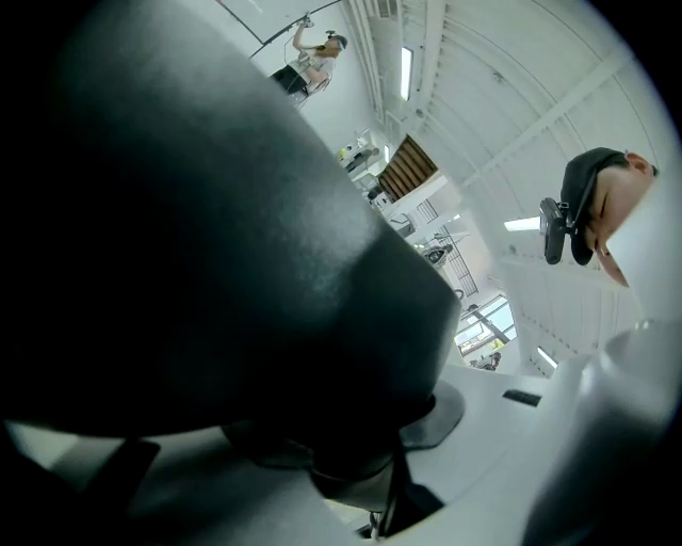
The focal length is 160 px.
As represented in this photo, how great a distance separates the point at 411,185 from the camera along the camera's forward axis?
4.573 meters

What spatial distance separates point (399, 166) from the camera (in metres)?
4.541

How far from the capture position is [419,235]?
3.709m

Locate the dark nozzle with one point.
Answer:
(213, 245)

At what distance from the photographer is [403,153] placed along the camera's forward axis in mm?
4098

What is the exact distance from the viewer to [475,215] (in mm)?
3189

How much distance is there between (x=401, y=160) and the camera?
4333mm

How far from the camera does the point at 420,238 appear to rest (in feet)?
12.220

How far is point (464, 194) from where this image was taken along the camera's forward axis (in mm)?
3181
